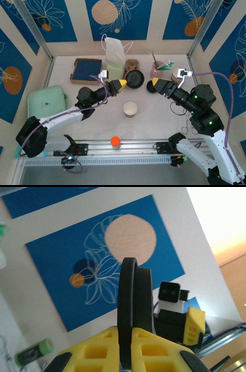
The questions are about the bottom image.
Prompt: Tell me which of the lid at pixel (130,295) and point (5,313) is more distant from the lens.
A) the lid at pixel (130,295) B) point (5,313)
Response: B)

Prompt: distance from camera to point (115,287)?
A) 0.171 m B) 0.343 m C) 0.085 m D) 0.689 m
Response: D)

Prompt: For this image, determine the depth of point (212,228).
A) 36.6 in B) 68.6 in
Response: A)

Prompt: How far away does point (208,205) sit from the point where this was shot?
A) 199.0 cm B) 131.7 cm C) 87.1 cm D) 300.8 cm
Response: C)

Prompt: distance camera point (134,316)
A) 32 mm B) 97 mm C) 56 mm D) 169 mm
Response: B)

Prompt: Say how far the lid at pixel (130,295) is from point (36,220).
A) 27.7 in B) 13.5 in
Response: A)

